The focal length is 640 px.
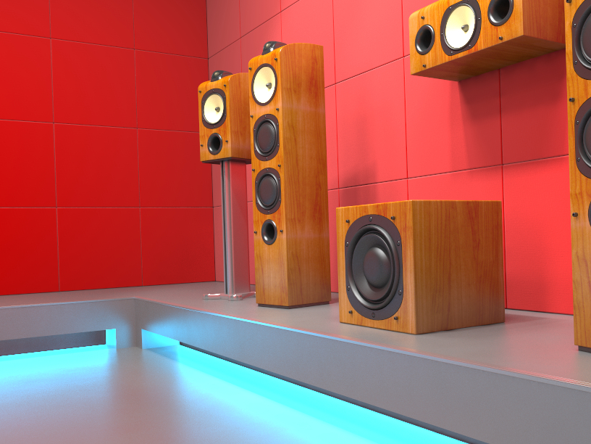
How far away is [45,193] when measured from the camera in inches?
151

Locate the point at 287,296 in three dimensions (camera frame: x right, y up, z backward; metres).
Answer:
(-0.03, -0.28, -2.44)

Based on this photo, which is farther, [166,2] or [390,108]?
[166,2]

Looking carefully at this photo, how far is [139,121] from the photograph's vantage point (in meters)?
4.13

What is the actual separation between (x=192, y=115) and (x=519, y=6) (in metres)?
2.79

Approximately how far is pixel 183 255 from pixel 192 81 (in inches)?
45.4

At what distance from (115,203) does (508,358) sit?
3.15 metres

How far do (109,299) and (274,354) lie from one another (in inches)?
57.9

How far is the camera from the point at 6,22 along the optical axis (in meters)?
3.76

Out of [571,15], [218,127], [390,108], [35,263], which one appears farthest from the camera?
[35,263]

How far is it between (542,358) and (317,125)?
148 cm

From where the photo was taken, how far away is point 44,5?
3.87 m

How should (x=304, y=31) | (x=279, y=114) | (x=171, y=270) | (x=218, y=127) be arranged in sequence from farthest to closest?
(x=171, y=270) → (x=304, y=31) → (x=218, y=127) → (x=279, y=114)

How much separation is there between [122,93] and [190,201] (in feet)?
2.61

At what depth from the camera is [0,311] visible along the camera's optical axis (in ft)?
9.66

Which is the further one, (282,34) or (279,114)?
(282,34)

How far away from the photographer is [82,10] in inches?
157

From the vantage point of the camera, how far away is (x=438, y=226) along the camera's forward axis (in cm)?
175

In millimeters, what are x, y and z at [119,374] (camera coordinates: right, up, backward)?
(-699, -608, -2559)

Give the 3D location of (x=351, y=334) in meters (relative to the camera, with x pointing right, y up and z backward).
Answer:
(0.15, -0.31, -1.75)

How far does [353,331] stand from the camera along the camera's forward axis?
1.81m

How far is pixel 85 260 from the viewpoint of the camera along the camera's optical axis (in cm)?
392
